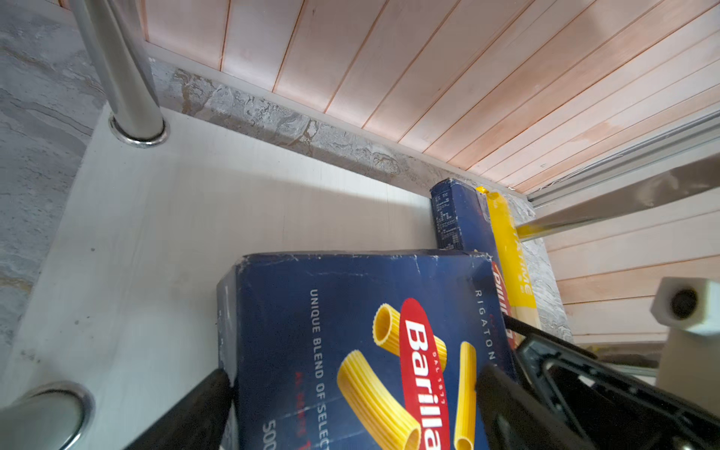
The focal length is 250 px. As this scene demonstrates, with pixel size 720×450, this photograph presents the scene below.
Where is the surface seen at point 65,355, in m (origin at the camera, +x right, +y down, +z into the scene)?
(-0.140, 0.056, 0.122)

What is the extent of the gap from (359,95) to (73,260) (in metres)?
0.342

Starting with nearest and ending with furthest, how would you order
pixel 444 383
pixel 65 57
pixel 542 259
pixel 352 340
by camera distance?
pixel 352 340
pixel 444 383
pixel 65 57
pixel 542 259

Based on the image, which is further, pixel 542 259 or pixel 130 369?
pixel 542 259

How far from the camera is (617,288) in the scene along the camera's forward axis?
54.9 cm

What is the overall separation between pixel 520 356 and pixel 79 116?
364 millimetres

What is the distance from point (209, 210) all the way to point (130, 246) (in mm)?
47

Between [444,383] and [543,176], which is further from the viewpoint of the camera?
[543,176]

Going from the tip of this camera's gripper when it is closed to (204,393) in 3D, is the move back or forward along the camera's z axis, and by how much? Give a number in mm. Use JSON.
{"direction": "back", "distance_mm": 17}

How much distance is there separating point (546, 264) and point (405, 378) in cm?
62.8

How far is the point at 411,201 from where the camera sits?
0.965 ft

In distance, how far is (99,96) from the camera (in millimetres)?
217

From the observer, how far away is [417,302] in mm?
157

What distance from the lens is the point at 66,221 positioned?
0.451ft

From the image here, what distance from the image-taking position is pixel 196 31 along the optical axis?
0.272m

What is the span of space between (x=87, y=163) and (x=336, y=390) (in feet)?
0.611

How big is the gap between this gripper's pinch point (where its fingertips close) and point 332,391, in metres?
0.026

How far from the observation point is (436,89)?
1.203 ft

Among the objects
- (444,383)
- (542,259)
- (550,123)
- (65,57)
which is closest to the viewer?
(444,383)

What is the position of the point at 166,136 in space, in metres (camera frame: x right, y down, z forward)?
(-0.129, -0.062, 0.175)

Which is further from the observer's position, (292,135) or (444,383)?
(292,135)

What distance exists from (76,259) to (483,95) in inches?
18.70

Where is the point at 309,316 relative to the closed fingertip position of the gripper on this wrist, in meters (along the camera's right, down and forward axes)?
(-0.019, -0.015, 0.022)

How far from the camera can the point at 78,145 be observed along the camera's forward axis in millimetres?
200

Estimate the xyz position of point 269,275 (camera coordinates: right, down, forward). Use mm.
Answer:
(-36, 17, 110)

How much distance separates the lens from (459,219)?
275 millimetres

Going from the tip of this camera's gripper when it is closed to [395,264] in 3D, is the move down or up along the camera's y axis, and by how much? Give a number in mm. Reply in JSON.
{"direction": "up", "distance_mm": 32}
